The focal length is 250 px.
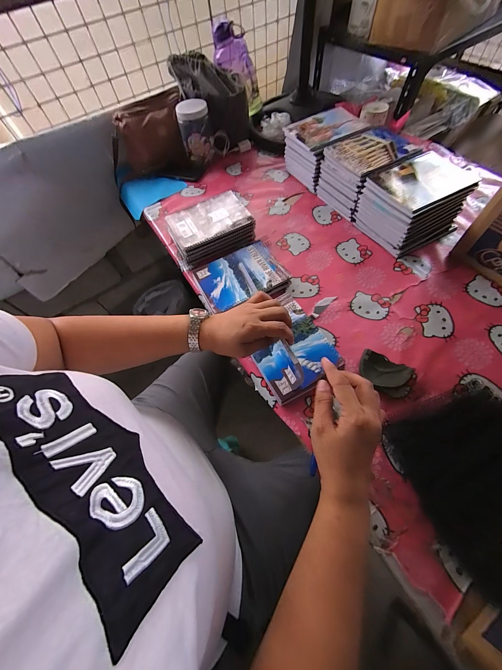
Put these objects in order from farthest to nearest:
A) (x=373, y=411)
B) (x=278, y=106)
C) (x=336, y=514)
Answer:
(x=278, y=106), (x=373, y=411), (x=336, y=514)

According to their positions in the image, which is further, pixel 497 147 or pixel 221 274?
pixel 497 147

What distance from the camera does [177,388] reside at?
22.14 inches

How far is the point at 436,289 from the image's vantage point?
56.6 centimetres

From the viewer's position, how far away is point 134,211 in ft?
2.654

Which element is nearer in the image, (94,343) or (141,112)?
(94,343)

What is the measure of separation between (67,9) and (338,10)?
859 mm

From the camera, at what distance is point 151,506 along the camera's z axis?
196mm

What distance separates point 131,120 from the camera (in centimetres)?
78.3

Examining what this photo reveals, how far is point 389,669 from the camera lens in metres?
0.817

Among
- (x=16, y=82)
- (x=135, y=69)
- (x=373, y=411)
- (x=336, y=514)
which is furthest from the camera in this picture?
(x=135, y=69)

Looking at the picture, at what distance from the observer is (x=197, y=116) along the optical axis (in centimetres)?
76.0

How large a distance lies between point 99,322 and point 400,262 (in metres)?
0.649

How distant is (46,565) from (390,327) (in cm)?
58.7

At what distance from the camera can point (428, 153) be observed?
0.610 metres

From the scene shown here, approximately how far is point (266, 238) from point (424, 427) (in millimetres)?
548

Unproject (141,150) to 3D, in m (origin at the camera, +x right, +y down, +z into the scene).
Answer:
(-0.375, -0.632, 0.863)

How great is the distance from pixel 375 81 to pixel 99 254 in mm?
1536

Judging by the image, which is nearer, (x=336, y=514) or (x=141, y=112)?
(x=336, y=514)

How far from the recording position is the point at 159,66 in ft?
2.655

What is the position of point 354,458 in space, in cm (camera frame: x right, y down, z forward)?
(10.6, 12.7, 25.8)

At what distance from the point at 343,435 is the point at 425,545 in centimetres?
27.6

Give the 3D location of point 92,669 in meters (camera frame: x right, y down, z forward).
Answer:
(-0.075, 0.158, 0.119)
